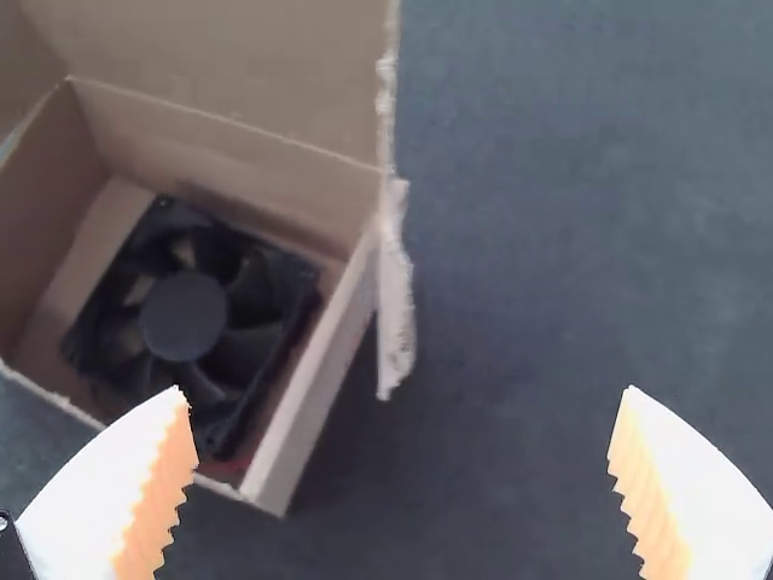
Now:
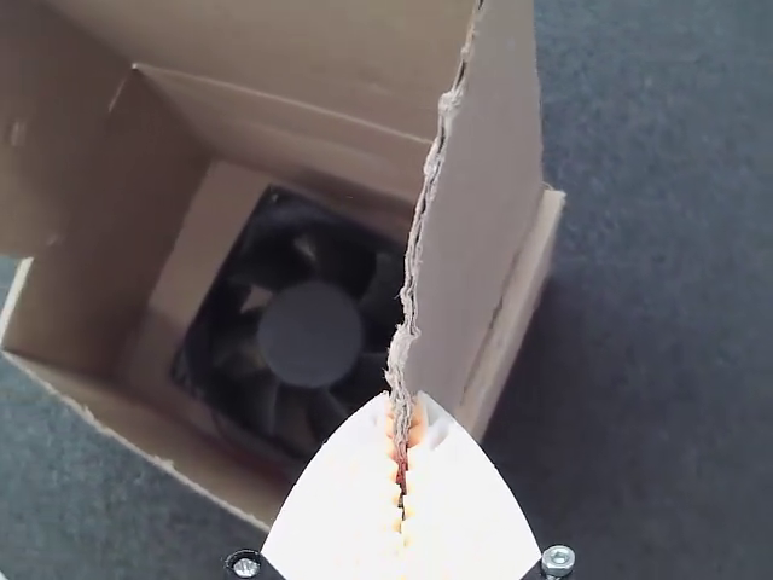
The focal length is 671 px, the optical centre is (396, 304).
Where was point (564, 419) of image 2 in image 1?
[408, 399]
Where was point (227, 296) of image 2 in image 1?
[114, 285]
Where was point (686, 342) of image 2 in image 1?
[520, 333]
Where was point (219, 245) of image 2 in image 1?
[105, 250]
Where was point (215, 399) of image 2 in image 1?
[100, 373]
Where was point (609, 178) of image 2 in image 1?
[447, 196]
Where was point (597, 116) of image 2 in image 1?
[439, 145]
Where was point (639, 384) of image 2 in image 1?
[477, 369]
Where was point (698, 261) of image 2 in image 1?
[530, 265]
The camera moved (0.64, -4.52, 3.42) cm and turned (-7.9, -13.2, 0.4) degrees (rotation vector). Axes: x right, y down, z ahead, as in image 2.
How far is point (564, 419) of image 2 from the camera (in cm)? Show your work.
Match in image 1: (408, 399)
Lens distortion: too large to triangulate
Depth ≈ 26.0 cm
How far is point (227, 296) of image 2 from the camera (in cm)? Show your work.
Match in image 1: (114, 285)
Lens distortion: too large to triangulate
Depth ≈ 26.7 cm
